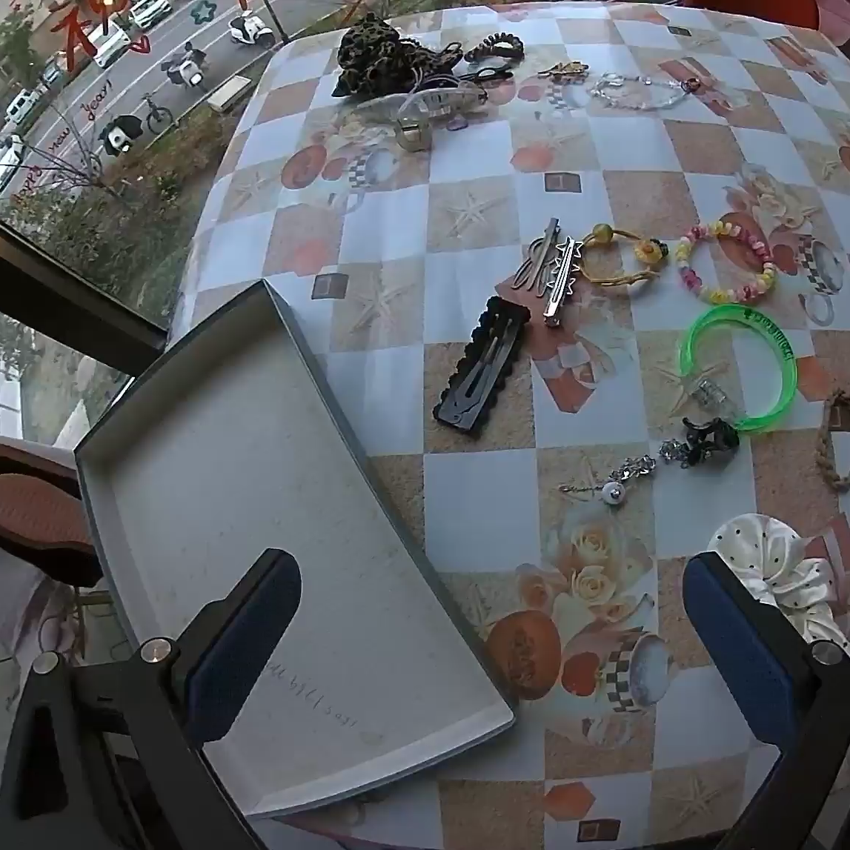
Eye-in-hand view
Q: Length of the black scalloped clip at (484,376) (longest side), in inches?
A: 3.2
Q: The black scalloped clip at (484,376) — how wide is it in reality, in inches?
A: 1.1
Q: which of the leopard scrunchie at (377,57) and the shallow grey tray at (276,507) does the camera see from farther away
A: leopard scrunchie
Q: what's the real distance the shallow grey tray at (276,507) to the black scalloped clip at (484,376)
(in inches)
A: 5.8
